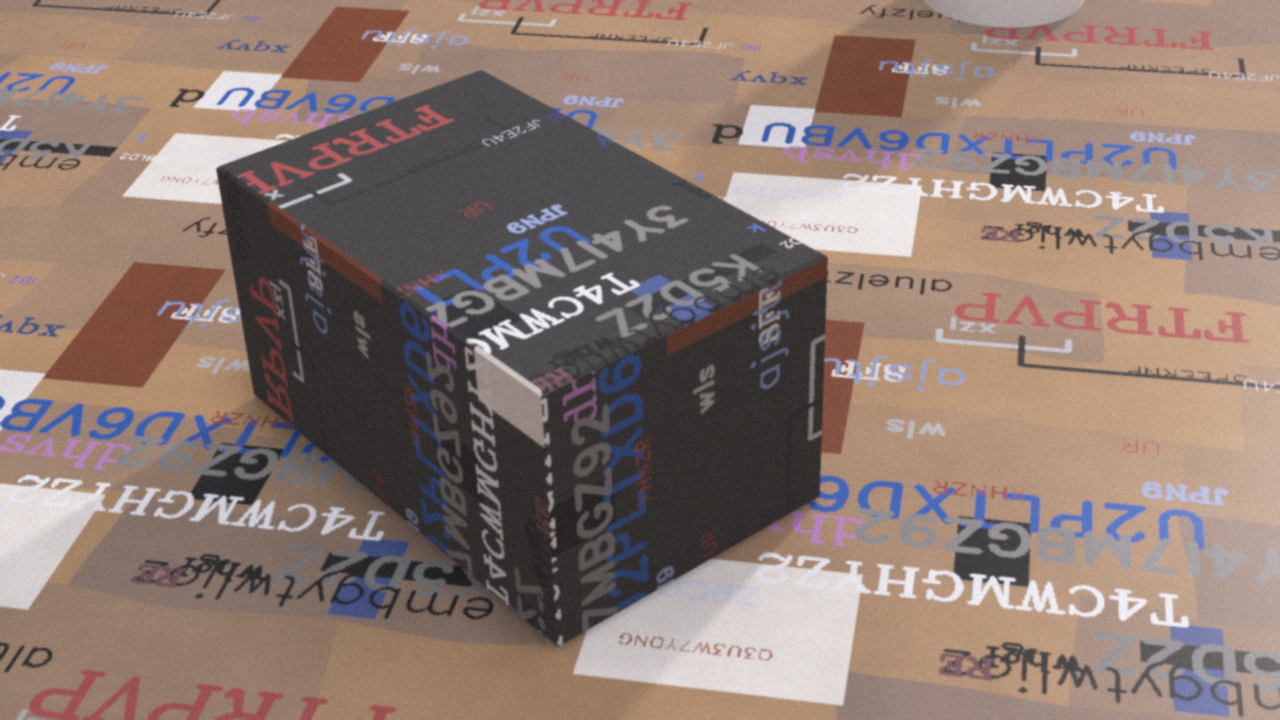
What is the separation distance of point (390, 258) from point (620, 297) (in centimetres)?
5.5

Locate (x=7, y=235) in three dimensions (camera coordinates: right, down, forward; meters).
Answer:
(-0.191, -0.038, 0.581)

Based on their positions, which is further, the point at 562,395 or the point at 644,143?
the point at 644,143

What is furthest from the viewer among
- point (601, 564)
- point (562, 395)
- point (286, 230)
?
point (286, 230)

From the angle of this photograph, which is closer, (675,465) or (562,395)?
(562,395)

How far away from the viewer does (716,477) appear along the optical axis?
43.4 centimetres

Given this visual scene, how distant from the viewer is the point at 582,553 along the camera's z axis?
41.4 centimetres

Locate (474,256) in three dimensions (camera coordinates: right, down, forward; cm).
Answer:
(-3.7, -2.3, 42.9)

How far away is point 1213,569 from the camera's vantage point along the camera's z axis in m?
0.439

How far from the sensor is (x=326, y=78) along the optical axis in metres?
0.665

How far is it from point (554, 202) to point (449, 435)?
63mm

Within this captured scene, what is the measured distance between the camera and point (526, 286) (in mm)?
418

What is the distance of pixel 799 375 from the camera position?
43.8 cm

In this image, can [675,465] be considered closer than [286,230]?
Yes

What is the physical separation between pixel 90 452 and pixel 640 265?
0.524 ft

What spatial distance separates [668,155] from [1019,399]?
16.4 centimetres

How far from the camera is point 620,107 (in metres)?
0.641

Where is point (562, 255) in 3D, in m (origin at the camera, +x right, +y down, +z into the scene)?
(-0.017, -0.023, 0.428)

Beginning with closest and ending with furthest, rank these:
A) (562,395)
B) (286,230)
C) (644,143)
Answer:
(562,395), (286,230), (644,143)

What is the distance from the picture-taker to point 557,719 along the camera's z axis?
1.328 ft

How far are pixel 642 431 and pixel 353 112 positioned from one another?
27.1 centimetres

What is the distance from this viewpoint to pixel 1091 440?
0.481 m

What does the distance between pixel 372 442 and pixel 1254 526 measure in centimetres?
20.9
